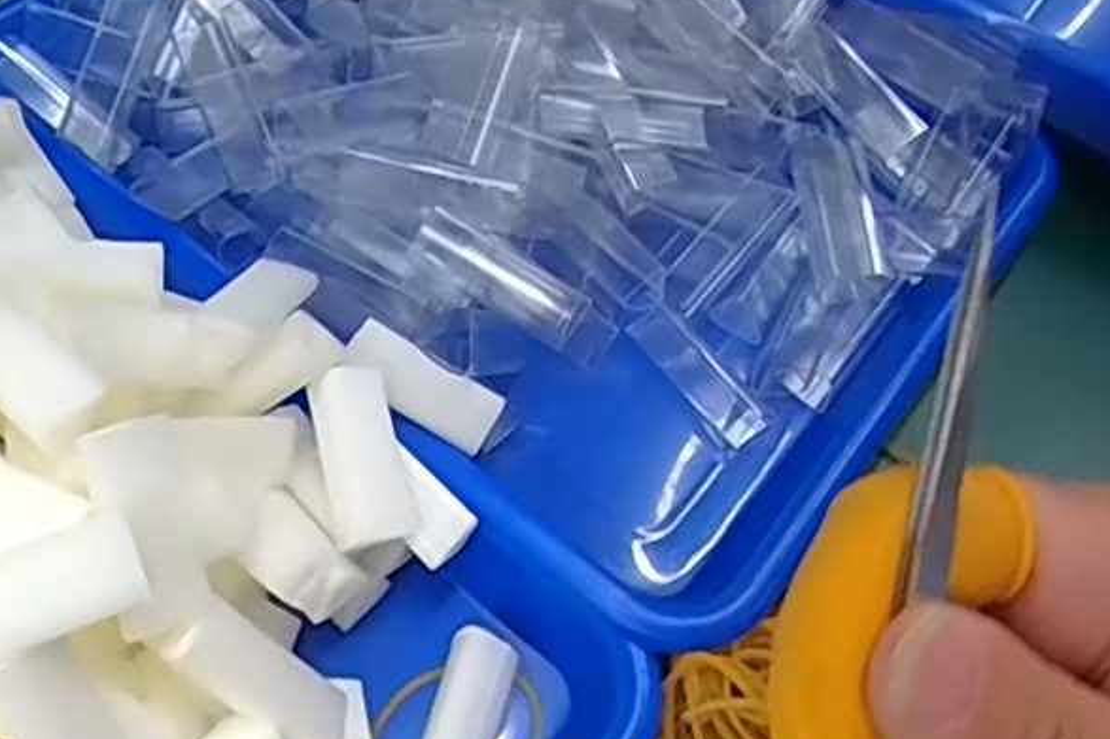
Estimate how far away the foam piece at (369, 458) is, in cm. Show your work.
Edges: (337, 366), (381, 545)
Real size ≈ 4.8 cm
Apparent size = √((381 − 337)² + (545 − 366)²) = 184 px
Focal length ≈ 1080 px
Distance = focal length × real size ÷ apparent size = 1080 × 4.8 ÷ 184 = 28.2 cm
